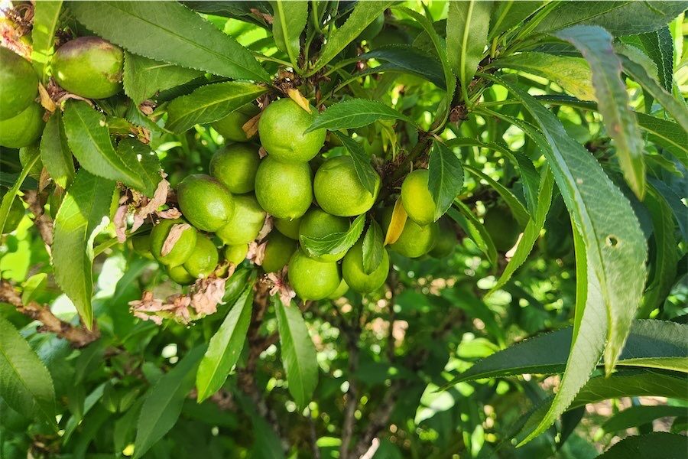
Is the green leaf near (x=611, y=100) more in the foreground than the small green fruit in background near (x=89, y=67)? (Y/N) Y
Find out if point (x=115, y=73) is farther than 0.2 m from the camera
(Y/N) Y
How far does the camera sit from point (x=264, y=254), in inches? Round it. Roughly 17 in
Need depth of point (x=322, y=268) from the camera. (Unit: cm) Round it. Roughly 41 cm
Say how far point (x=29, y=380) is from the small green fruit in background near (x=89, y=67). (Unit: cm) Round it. Roughly 22 cm
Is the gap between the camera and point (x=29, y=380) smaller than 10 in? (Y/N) N
